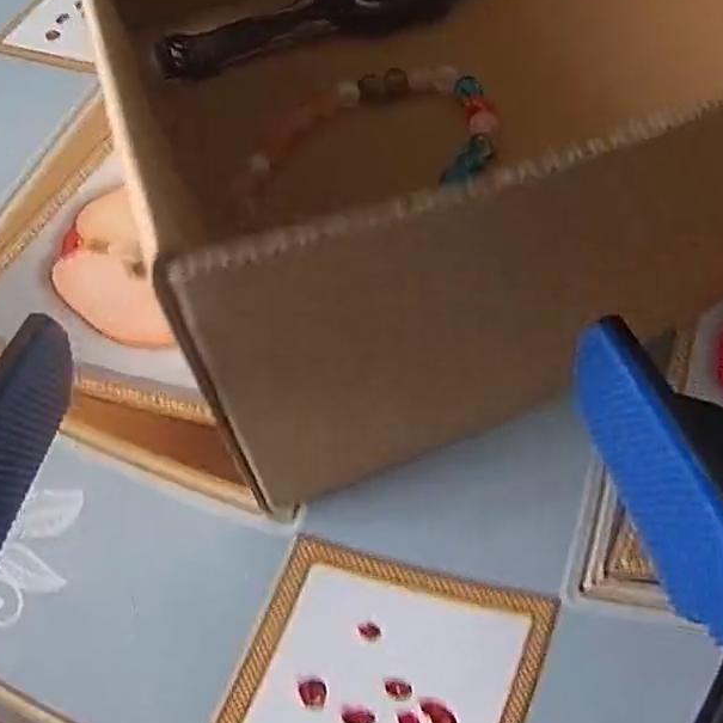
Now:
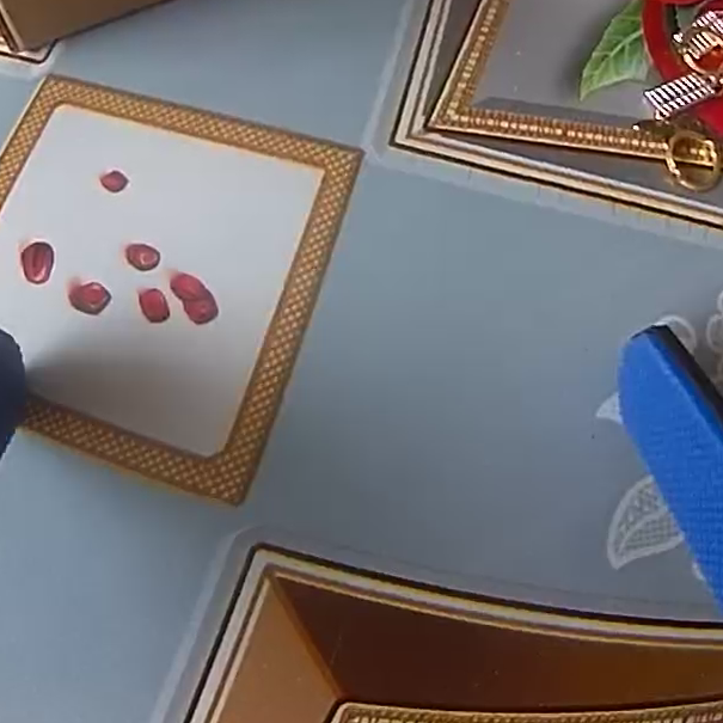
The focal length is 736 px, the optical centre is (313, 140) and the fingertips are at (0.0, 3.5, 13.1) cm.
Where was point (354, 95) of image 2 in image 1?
[551, 551]
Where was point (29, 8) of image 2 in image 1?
[289, 494]
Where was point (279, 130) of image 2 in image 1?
[495, 586]
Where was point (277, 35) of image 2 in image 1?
[488, 500]
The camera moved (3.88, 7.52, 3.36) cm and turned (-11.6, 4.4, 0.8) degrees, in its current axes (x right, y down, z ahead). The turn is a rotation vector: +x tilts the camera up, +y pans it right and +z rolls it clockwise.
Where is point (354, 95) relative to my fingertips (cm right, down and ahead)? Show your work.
Match in image 1: (551, 551)
Lens distortion: too large to triangulate
Depth by eye ≈ 14.0 cm
Right of the camera = (x − centre x) × depth / focal length = (354 − 313) × 14.0 / 736 = 0.8 cm
Down from the camera = (y − centre y) × depth / focal length = (95 − 140) × 14.0 / 736 = -0.9 cm
From the fingertips = (right, down, depth) − fingertips = (0.8, -0.9, 14.0) − (0.0, 3.5, 13.1) = (0.8, -4.4, 0.9) cm
Between the fingers? no
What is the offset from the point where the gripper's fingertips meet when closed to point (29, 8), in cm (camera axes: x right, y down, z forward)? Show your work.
Match in image 1: (289, 494)
Lens distortion: too large to triangulate
Depth by eye ≈ 13.6 cm
Right of the camera ≈ -5.6 cm
Down from the camera ≈ -2.6 cm
From the fingertips = (right, down, depth) − fingertips = (-5.6, -2.6, 13.6) − (0.0, 3.5, 13.1) = (-5.6, -6.1, 0.5) cm
Between the fingers? no
